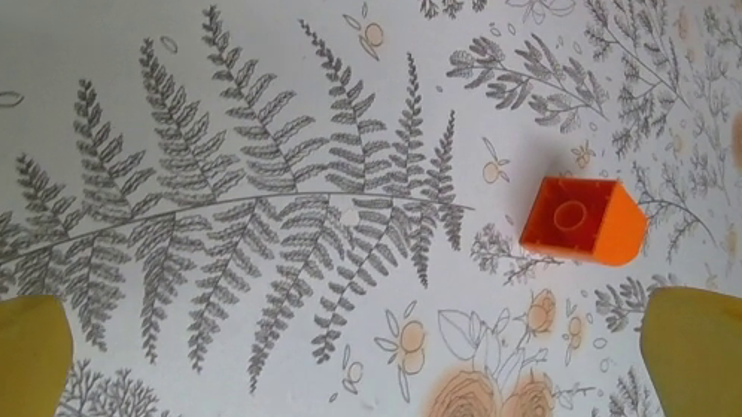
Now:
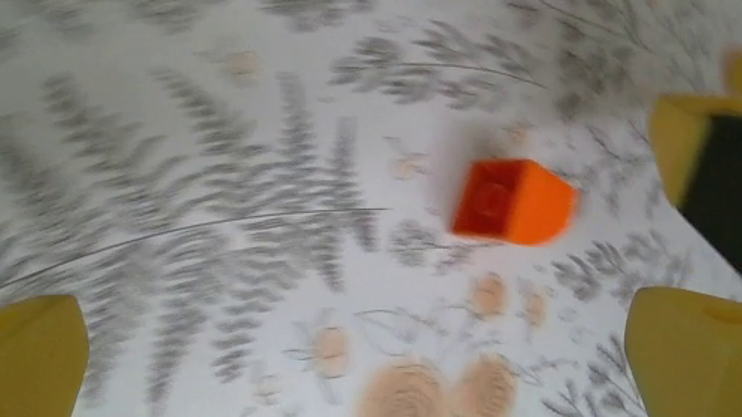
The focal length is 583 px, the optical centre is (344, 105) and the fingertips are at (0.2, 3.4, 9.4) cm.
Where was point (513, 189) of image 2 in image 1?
[598, 207]
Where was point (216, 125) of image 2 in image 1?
[346, 93]
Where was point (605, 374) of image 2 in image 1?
[621, 408]
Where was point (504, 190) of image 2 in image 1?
[583, 207]
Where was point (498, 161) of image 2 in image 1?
[573, 179]
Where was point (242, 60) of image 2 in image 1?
[375, 32]
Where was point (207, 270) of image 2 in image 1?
[320, 241]
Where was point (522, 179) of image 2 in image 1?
[609, 198]
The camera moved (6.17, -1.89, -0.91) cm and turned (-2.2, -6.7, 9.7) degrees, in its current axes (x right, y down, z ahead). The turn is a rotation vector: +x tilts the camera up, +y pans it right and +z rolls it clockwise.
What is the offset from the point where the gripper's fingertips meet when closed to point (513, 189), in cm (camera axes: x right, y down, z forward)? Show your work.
Match in image 1: (598, 207)
Lens distortion: small
With the camera's turn undone = (598, 207) rotated by (2.2, 6.7, -9.7) degrees = (695, 137)
Parallax in x = 695 - 513 = 182 px
Pixels from centre = 695 - 344 = 351 px
Depth = (focal length * move right - pixels from centre * move ahead) / parallax = (583 * 6.17 - 351 * (-0.91)) / 182 = (3597.11 - (-319.41)) / 182 = 3916.52 / 182 = 21.5 cm
Right of the camera = (x - centre x) * depth / focal length = (513 - 344) * 21.5 / 583 = 6.2 cm
Down from the camera = (y - centre y) * depth / focal length = (189 - 105) * 21.5 / 583 = 3.1 cm
From the fingertips = (right, down, depth) - fingertips = (6.2, 3.1, 21.5) - (0.2, 3.4, 9.4) = (6.0, -0.3, 12.1) cm
If I closed now, would that point be between the fingertips? no
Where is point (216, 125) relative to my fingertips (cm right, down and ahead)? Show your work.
Match in image 1: (346, 93)
Lens distortion: small
With the camera's turn undone = (346, 93) rotated by (2.2, 6.7, -9.7) degrees = (410, 65)
Parallax in x = 410 - 216 = 194 px
Pixels from centre = 410 - 344 = 66 px
Depth = (focal length * move right - pixels from centre * move ahead) / parallax = (583 * 6.17 - 66 * (-0.91)) / 194 = (3597.11 - (-60.06)) / 194 = 3657.17 / 194 = 18.9 cm
Right of the camera = (x - centre x) * depth / focal length = (216 - 344) * 18.9 / 583 = -4.1 cm
Down from the camera = (y - centre y) * depth / focal length = (125 - 105) * 18.9 / 583 = 0.6 cm
From the fingertips = (right, down, depth) - fingertips = (-4.1, 0.6, 18.9) - (0.2, 3.4, 9.4) = (-4.3, -2.8, 9.5) cm
If I closed now, would that point be between the fingertips? no
